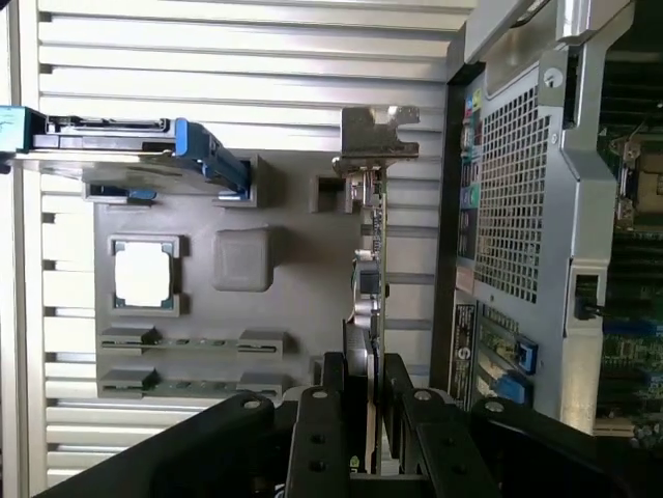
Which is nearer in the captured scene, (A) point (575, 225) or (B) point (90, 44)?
(A) point (575, 225)

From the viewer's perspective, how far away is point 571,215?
6.77 inches

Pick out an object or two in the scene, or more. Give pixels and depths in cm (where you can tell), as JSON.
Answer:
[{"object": "holder", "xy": [301, 301], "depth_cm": 33.8}, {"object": "case wall", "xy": [518, 176], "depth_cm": 22.4}, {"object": "gpu", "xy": [370, 260]}]

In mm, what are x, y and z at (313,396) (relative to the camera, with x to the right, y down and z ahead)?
(-5, 38, 109)

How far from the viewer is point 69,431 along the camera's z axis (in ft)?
1.154

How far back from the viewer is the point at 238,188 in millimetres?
286

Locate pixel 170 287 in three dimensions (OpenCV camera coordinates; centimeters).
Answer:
(-12.7, 2.7, 32.2)

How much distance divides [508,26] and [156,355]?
0.340 m

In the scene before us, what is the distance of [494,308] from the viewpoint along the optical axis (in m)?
0.249

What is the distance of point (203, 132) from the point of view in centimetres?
18.2

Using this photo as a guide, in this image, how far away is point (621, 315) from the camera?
0.326 m

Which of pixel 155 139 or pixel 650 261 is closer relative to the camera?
pixel 155 139

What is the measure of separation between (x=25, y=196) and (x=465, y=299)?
1.221 feet

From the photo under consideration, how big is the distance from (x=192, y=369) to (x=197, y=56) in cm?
25.8

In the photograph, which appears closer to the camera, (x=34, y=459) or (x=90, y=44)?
(x=90, y=44)

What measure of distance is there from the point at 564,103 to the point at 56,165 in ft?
0.801

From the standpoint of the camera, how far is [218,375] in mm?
339

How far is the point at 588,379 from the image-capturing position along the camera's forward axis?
0.574 feet
